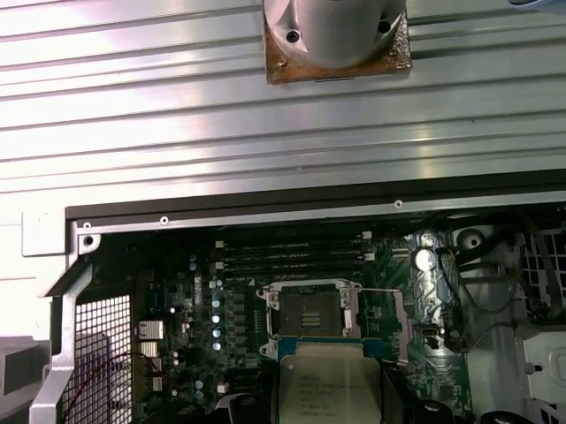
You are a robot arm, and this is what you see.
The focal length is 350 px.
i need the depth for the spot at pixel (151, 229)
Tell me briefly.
In this image, the depth of the spot at pixel (151, 229) is roughly 7.5 inches.
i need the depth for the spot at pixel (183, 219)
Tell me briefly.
In this image, the depth of the spot at pixel (183, 219) is roughly 7.5 inches.
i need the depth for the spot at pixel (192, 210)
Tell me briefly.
In this image, the depth of the spot at pixel (192, 210) is roughly 7.6 inches.
